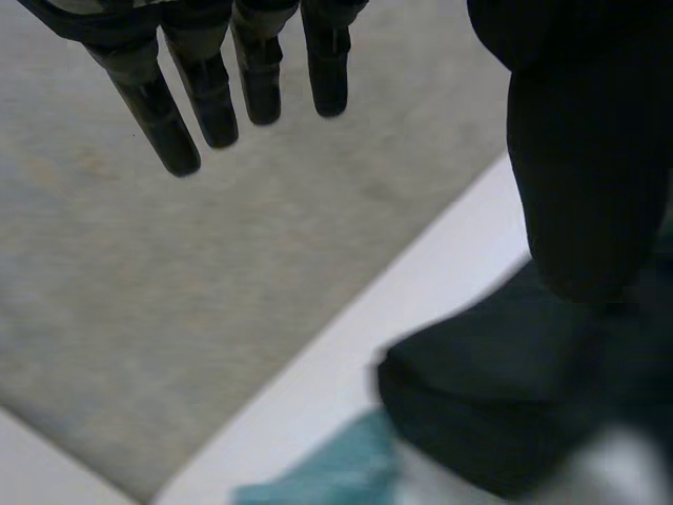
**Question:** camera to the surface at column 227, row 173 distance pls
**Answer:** 60 centimeters

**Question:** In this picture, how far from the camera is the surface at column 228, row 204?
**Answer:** 60 centimeters

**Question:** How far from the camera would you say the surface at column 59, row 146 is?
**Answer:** 54 centimeters

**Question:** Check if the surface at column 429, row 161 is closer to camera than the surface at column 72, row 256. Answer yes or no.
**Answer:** no

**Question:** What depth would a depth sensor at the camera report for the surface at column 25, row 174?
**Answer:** 54 centimeters

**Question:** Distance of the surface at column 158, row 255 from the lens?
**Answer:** 59 centimeters

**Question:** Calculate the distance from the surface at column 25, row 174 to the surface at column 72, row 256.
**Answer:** 12 centimeters

